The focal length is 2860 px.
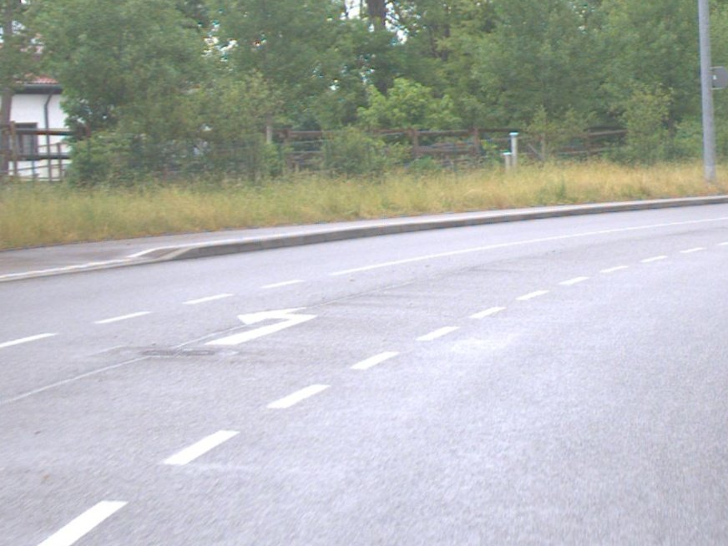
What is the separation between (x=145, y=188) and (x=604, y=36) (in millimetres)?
29857

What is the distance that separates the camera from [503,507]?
12.2 m

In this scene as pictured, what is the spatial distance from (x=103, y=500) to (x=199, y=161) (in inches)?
1787

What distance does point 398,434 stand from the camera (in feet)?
49.4

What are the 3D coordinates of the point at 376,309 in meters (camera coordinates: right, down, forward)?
(0.12, 0.32, 25.60)

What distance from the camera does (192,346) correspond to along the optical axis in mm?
21200

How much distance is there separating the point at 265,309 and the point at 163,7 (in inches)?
1284

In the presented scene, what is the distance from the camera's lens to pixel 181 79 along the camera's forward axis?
2301 inches

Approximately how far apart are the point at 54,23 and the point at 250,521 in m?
40.7

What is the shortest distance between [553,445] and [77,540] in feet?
13.6

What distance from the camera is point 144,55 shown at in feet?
190

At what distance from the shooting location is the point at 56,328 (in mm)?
22978

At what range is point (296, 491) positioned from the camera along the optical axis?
1261cm

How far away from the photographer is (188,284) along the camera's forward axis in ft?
97.9

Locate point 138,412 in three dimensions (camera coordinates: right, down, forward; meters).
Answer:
(-1.27, 0.77, 16.10)

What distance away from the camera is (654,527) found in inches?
468

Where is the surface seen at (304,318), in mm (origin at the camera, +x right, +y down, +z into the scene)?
(-502, 378, 24121)
